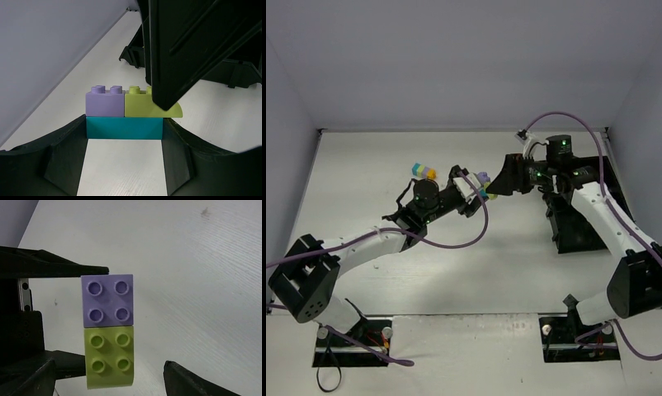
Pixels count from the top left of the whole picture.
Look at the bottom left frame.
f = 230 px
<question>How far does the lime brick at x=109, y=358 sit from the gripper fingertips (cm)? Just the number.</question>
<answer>0.5</answer>
